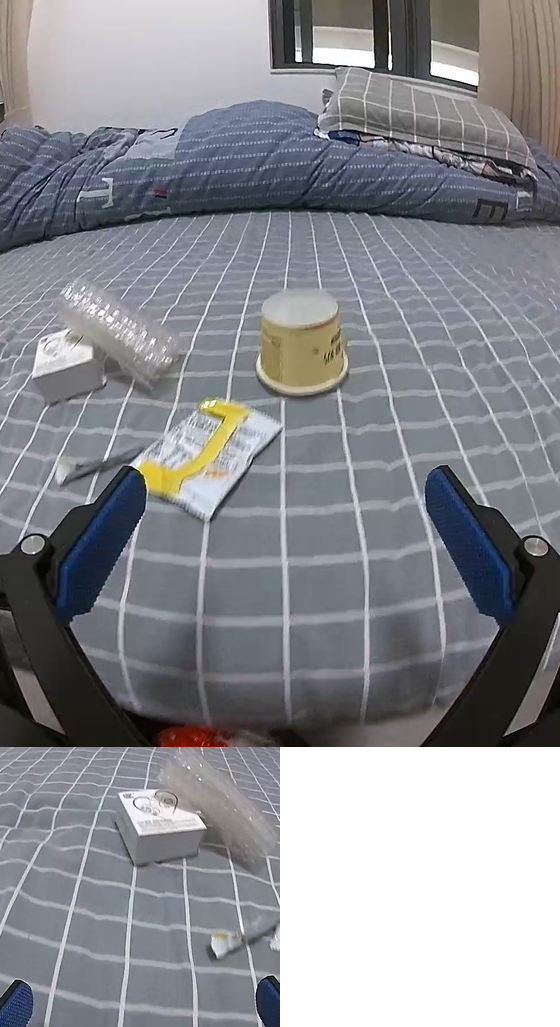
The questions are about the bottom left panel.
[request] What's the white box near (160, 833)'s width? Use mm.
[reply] 81 millimetres
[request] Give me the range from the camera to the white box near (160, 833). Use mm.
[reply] 240 millimetres
